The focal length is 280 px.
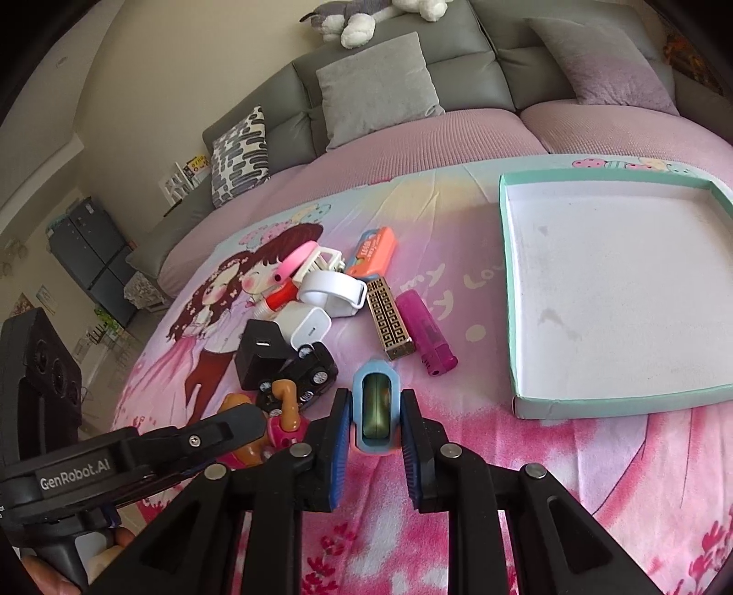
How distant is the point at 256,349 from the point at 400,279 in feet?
0.449

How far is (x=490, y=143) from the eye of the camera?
0.405 metres

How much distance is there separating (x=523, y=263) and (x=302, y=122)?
3.838 ft

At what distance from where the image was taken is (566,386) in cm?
12.9

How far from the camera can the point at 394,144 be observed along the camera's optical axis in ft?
1.832

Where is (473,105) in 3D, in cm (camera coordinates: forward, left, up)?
(65.6, -32.6, 69.7)

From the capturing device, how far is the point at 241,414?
0.392 ft

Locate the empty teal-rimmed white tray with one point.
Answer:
(614,293)

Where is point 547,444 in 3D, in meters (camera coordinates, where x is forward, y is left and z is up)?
(0.116, -0.091, -0.063)

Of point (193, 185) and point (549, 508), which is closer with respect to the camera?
point (549, 508)

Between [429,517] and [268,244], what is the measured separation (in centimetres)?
43.5

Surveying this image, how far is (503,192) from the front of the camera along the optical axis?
22.3 cm

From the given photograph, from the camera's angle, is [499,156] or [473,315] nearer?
[473,315]

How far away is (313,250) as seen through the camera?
0.297m

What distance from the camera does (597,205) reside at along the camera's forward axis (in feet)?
0.625

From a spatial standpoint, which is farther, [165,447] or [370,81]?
[370,81]

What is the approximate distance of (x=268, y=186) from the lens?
3.004ft

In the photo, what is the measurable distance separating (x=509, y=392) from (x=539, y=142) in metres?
0.543
